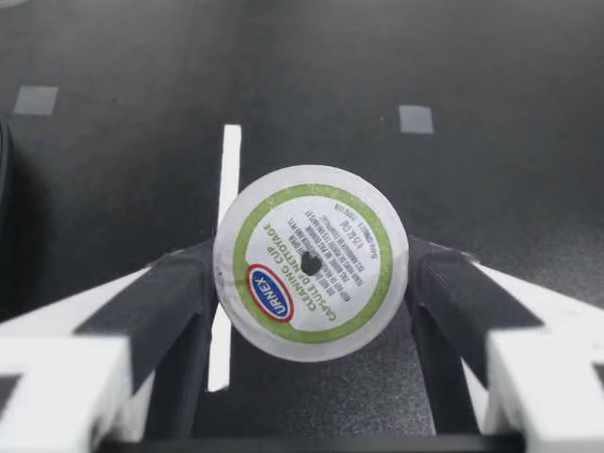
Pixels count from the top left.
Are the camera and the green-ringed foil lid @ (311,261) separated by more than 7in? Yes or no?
No.

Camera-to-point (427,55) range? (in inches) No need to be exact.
Estimated at 14in.

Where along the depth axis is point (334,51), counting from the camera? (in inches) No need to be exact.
I'd say 14in.

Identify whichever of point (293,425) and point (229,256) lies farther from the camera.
That would be point (293,425).

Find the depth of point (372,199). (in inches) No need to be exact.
It's roughly 5in from the lens.

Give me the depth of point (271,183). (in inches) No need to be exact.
5in or so.

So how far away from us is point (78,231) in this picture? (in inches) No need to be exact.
Roughly 12in.

